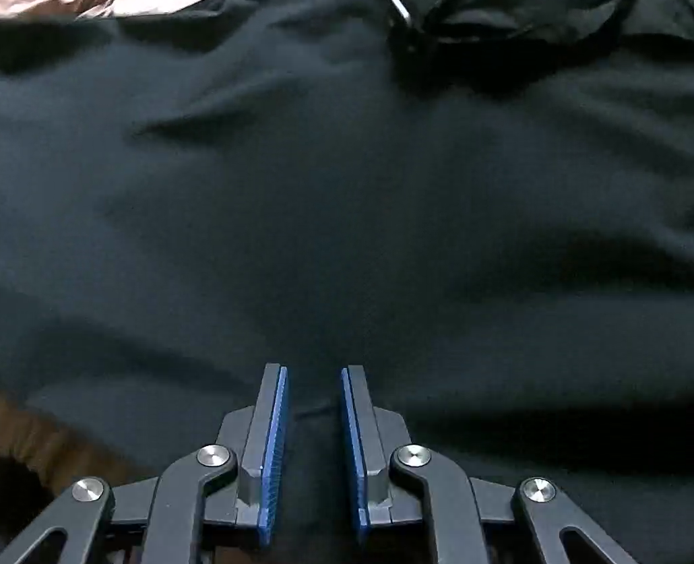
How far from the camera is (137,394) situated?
120 millimetres

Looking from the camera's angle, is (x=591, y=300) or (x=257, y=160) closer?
(x=591, y=300)

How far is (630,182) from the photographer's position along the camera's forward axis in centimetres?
10.9

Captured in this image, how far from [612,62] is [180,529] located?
185 mm

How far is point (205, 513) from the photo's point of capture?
0.07 meters

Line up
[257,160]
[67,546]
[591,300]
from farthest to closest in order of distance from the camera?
[257,160] > [591,300] > [67,546]

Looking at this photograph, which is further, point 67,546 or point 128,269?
point 128,269

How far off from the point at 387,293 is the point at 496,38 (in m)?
0.10

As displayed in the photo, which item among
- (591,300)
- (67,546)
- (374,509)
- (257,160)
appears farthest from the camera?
(257,160)

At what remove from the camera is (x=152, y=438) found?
0.11 meters

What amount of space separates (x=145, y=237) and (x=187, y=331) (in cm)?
3.9

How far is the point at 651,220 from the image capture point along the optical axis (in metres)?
0.10

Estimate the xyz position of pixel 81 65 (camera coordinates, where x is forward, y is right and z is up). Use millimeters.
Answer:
(175, -136, 114)

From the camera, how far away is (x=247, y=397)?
4.84 inches

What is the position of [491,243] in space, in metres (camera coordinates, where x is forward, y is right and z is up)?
(0.120, 0.041, 0.011)

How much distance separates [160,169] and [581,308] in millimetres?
150

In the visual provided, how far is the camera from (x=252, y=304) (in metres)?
0.13

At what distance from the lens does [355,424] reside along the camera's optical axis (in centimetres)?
9.4

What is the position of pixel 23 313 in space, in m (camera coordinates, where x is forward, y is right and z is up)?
(0.122, -0.113, -0.011)

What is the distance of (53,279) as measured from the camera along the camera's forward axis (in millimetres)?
129

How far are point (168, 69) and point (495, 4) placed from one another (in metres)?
0.15
